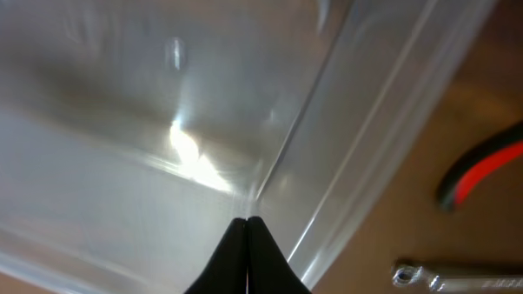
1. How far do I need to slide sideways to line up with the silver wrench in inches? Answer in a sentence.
With respect to the gripper tips, the lateral displacement of the silver wrench is 6.2 inches to the right.
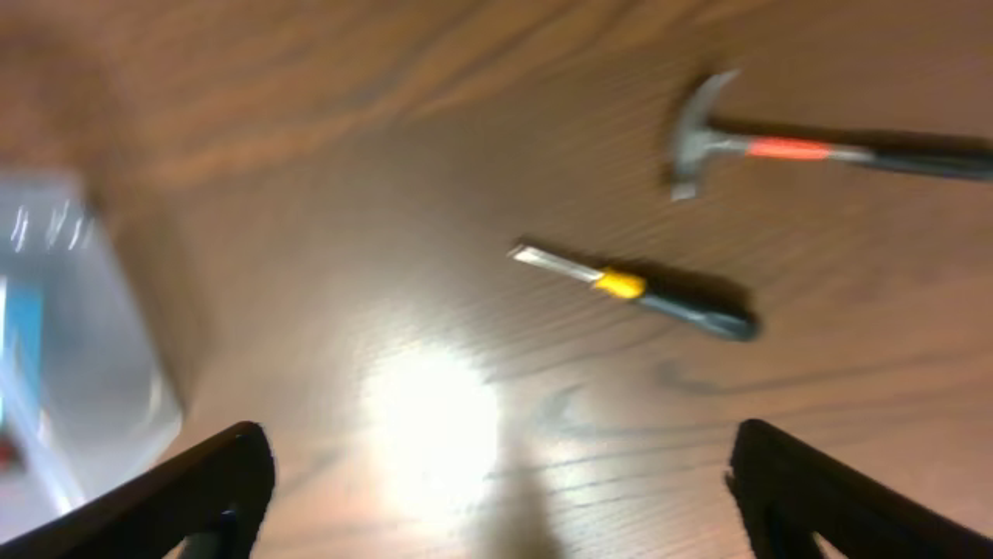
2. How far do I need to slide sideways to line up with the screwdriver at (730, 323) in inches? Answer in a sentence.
With respect to the gripper tips, the lateral displacement of the screwdriver is 5.2 inches to the right.
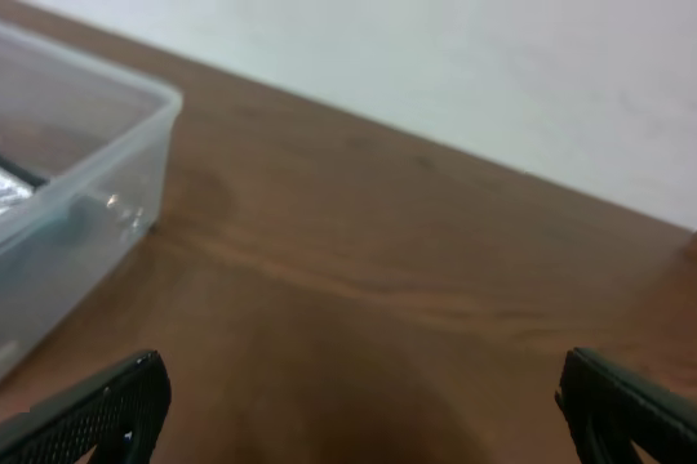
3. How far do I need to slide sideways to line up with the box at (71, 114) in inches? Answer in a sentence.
With respect to the gripper tips, the lateral displacement of the box is 7.6 inches to the left.
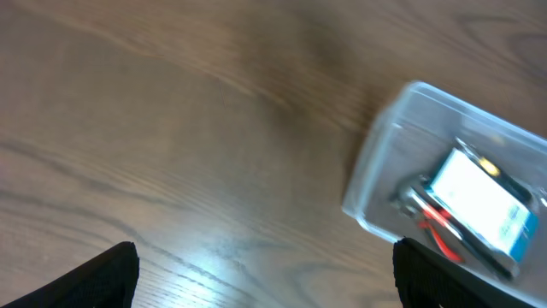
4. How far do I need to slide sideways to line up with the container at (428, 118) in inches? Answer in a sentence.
With respect to the gripper tips, the lateral displacement of the container is 9.1 inches to the right.
